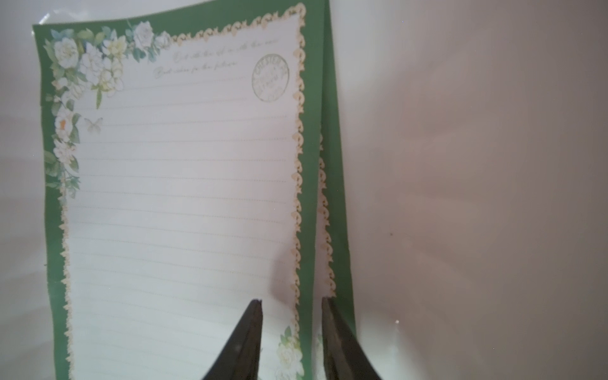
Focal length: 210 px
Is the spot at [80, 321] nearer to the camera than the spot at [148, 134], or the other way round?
spot at [148, 134]
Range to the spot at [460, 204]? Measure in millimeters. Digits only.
90
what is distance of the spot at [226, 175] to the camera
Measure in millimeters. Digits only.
114
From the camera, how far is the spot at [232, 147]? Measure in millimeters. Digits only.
112
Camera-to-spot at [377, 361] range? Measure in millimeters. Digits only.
102
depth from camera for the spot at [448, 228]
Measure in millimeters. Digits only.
92
